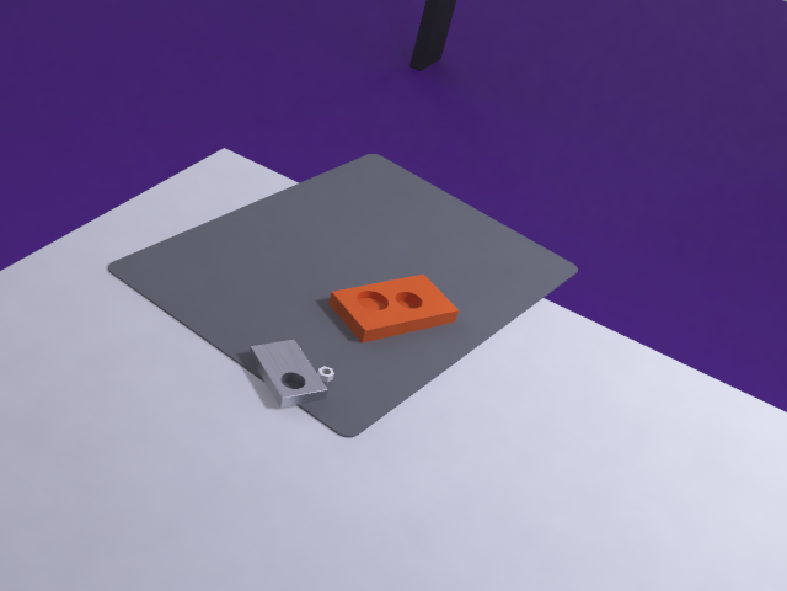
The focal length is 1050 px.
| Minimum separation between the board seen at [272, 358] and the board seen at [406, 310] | 2.7 inches |
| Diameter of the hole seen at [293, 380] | 0.9 inches |
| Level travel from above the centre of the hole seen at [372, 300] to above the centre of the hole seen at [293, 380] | 6.0 inches |
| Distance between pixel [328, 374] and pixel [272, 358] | 2.1 inches |
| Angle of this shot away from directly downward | 56° |
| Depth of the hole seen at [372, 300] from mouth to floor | 0.4 inches |
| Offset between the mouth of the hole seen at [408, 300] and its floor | 0.5 inches |
